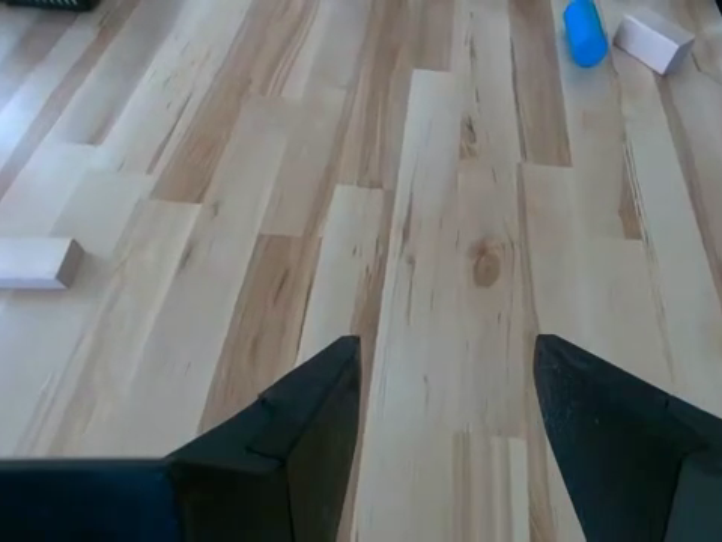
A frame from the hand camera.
Query: How do the spot at pixel (x=477, y=256) and the spot at pixel (x=182, y=399) compare, which is closer to the camera?
Result: The spot at pixel (x=182, y=399)
Query: Judging from the image, how far is the spot at pixel (x=477, y=256) from the spot at pixel (x=567, y=411) (inches)? No need to be exact. Don't use digits.
Result: Nine inches
Query: Depth to the spot at pixel (x=238, y=268), please. Use inches. No need to be exact. Don't use digits.
Result: Twelve inches
Query: What depth does the camera see the spot at pixel (x=269, y=301) at (inches)? No need to be exact. Don't use digits.
Result: Twelve inches
Query: Camera-to-spot at pixel (x=51, y=36) range (inches)? No need to be exact. Don't use digits.
Result: Eighteen inches
Query: Find the distance between the spot at pixel (x=567, y=411) and the camera. Use inches. No need to be exact. Don't use digits.
Result: Three inches
